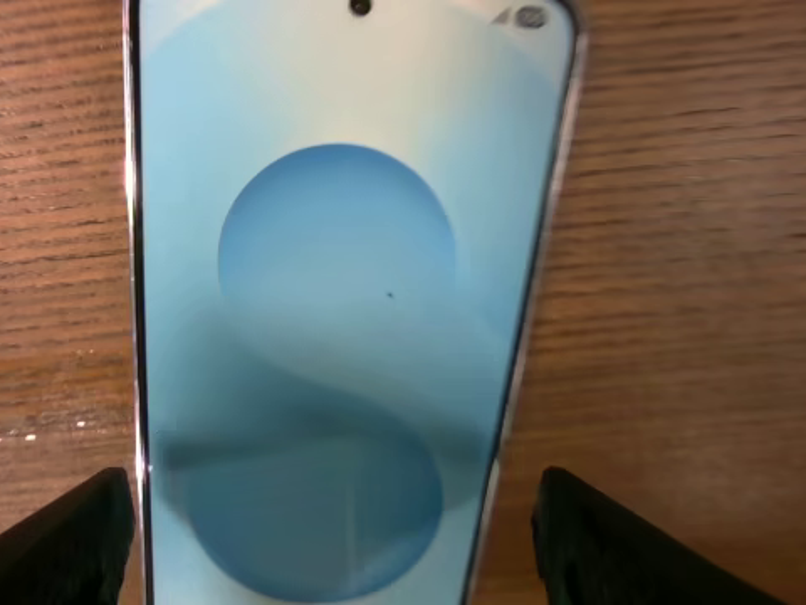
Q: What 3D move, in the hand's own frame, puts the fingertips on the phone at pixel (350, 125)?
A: 3 mm to the right, 59 mm up, 23 mm forward.
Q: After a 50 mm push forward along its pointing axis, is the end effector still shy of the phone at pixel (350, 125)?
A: No.
